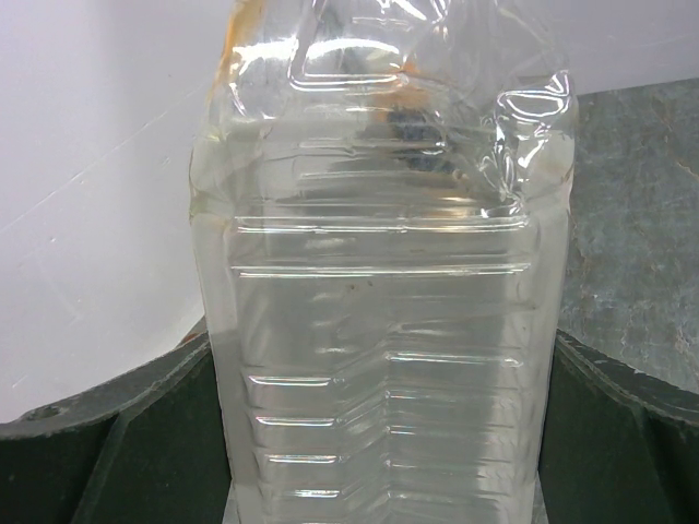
The distance between the lens and the spot at pixel (180, 263) is 0.698 m.
The estimated depth of the spot at pixel (175, 171) from the camera is 0.689 m.
Looking through the camera, the spot at pixel (401, 486) is about 0.110 m away.
The spot at pixel (71, 164) lies at roughly 0.597 m from the camera.
Measured from the camera, the farther of the spot at pixel (564, 429) and the spot at pixel (184, 185) is the spot at pixel (184, 185).
distance from the spot at pixel (175, 171) to the spot at pixel (184, 185) is roughly 0.021 m
